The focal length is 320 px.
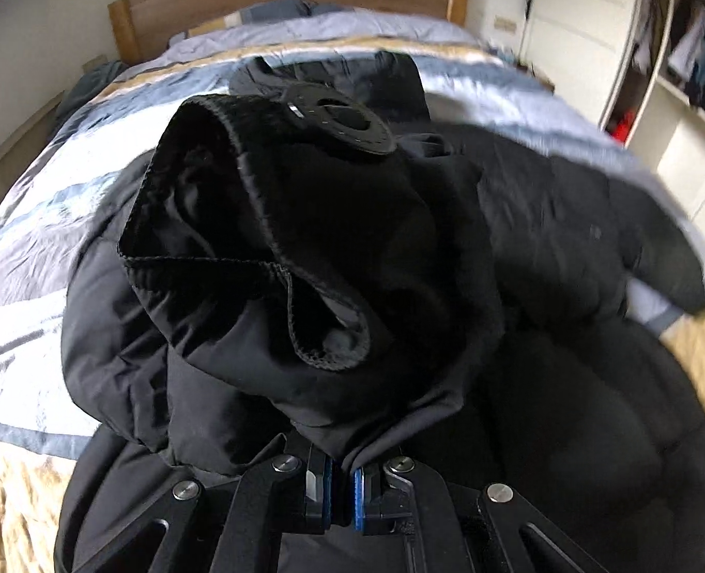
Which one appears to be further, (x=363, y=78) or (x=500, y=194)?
(x=363, y=78)

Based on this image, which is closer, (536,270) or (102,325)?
(102,325)

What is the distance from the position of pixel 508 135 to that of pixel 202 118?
0.56 metres

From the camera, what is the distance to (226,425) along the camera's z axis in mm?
88

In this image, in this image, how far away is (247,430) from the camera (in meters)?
0.09

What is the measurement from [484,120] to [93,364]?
63.9 centimetres

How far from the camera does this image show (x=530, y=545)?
4.3 centimetres

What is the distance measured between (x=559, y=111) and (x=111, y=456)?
1.08 meters

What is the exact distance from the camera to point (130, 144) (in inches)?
18.25

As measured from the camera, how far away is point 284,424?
9.3 cm

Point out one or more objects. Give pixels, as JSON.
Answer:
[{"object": "jacket", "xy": [284, 256]}]

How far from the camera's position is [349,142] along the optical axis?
0.07 metres

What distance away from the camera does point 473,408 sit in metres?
0.16

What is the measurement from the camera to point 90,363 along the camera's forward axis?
11.4 cm

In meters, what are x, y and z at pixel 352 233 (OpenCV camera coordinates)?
(0.000, -0.011, 0.068)

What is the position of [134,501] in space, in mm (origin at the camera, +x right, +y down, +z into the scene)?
(-117, 111, 111)

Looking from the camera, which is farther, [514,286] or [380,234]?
[514,286]

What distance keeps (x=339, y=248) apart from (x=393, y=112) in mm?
405
